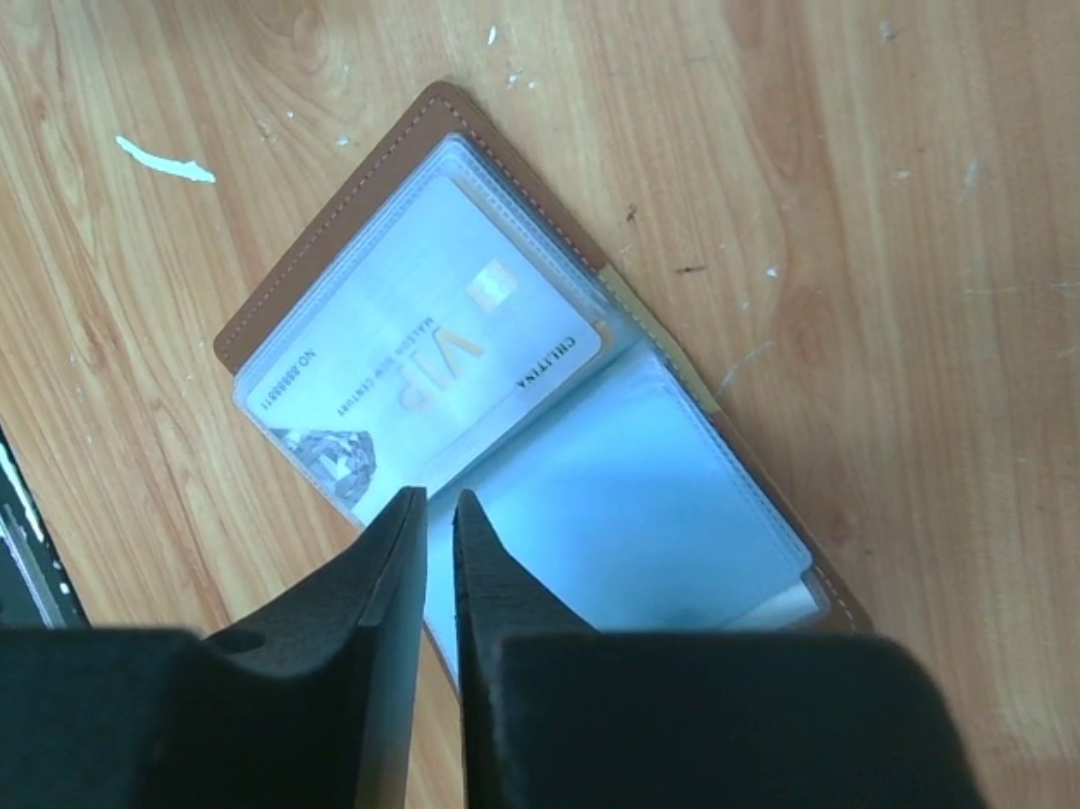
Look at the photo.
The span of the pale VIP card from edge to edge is 2.1 inches.
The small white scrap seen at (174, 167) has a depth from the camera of 8.1 inches.
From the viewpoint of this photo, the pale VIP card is 7.1 inches away.
